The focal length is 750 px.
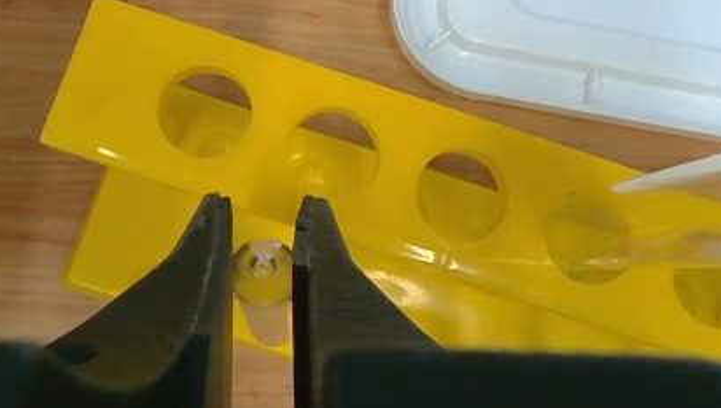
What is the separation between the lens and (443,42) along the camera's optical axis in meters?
0.271

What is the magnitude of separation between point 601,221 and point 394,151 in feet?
0.157

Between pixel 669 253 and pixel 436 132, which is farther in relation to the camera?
pixel 436 132

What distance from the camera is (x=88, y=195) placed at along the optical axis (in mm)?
256

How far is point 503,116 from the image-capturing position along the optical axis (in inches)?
10.86

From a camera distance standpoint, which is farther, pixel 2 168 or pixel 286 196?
pixel 2 168

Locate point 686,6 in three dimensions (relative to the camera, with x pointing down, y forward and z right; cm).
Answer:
(-7.5, 28.7, 12.3)

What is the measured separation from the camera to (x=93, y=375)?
67 mm

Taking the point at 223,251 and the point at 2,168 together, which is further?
the point at 2,168

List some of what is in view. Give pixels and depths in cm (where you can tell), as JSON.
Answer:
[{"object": "yellow holed rack", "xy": [443, 258], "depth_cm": 17.9}, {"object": "small clear glass tube", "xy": [263, 272]}]

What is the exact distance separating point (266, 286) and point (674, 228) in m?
0.074

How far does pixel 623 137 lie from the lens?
28.1 cm

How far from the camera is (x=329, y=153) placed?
179mm

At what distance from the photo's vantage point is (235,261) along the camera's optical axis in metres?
0.130

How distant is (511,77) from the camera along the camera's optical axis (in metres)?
0.275

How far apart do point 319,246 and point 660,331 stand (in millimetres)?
103

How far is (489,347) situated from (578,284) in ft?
0.234

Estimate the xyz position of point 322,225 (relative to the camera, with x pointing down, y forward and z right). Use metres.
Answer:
(0.003, 0.128, -0.007)
